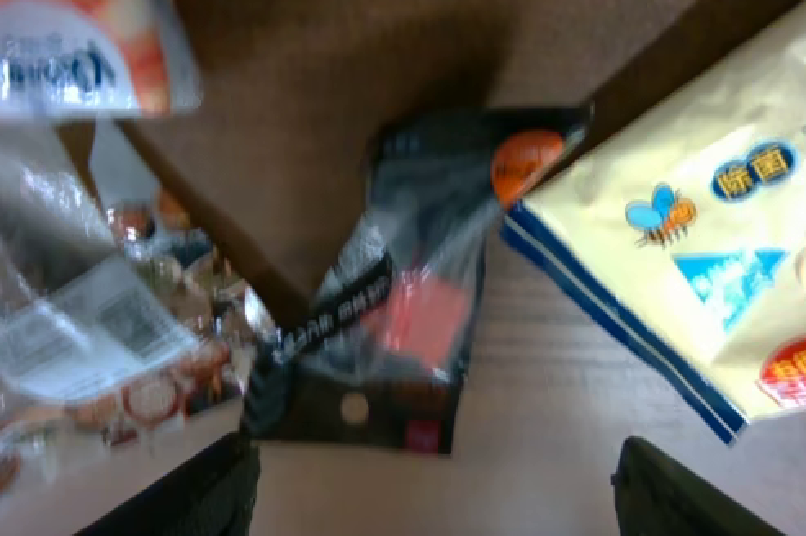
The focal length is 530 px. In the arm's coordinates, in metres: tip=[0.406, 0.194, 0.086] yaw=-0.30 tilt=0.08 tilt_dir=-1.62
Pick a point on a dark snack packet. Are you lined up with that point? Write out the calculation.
Dark snack packet: pixel (389, 329)
Spot straight below the gripper: (430, 298)
Gap right in the picture ≈ -0.011 m
Gap up in the picture ≈ -0.011 m
Picture right, in the arm's axes = (cos(yaw), sin(yaw)) = (cos(-0.30), sin(-0.30)) = (0.955, -0.296)
Picture up, in the arm's axes = (-sin(yaw), cos(yaw)) = (0.296, 0.955)
Move = gap right × picture right + gap up × picture up = -0.011 × (0.955, -0.296) + (-0.011) × (0.296, 0.955) = (-0.014, -0.007) m
Goal = tip + move = (0.406, 0.194) + (-0.014, -0.007) = (0.392, 0.187) m
Length of the move = √((-0.014)² + (-0.007)²) = 0.016 m
Lined up (within 0.02 m)? 0.016 < 0.02, so yes
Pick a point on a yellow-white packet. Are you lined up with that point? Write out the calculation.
Yellow-white packet: pixel (765, 221)
Spot straight below the gripper: (430, 298)
Gap right in the picture ≈ 0.093 m
Gap up in the picture ≈ 0.017 m
Picture right, in the arm's axes = (cos(yaw), sin(yaw)) = (cos(-0.30), sin(-0.30)) = (0.955, -0.296)
Picture up, in the arm's axes = (-sin(yaw), cos(yaw)) = (0.296, 0.955)
Move = gap right × picture right + gap up × picture up = 0.093 × (0.955, -0.296) + 0.017 × (0.296, 0.955) = (0.094, -0.011) m
Goal = tip + move = (0.406, 0.194) + (0.094, -0.011) = (0.500, 0.183) m
Length of the move = √(0.094² + (-0.011)²) = 0.095 m
Lined up (within 0.02 m)? 0.095 ≥ 0.02, so no
